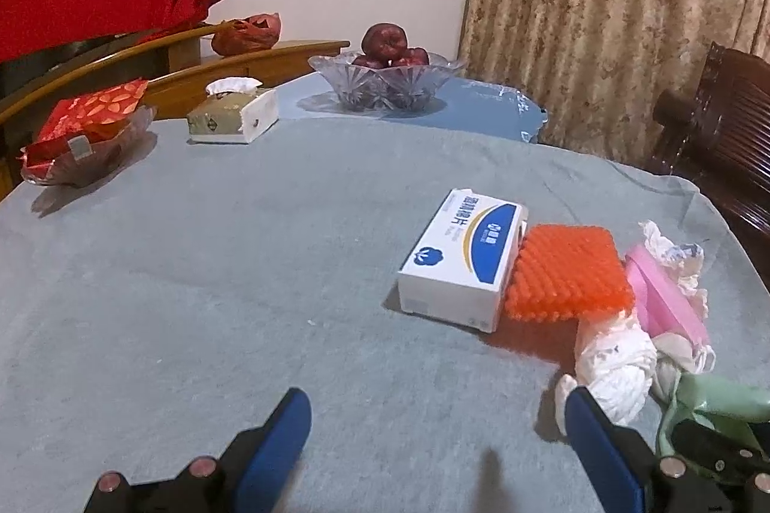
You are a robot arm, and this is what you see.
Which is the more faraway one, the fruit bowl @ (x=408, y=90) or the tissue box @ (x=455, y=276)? fruit bowl
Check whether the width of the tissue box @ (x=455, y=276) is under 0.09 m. Yes
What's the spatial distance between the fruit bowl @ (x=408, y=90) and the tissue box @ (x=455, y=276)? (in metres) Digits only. 0.440
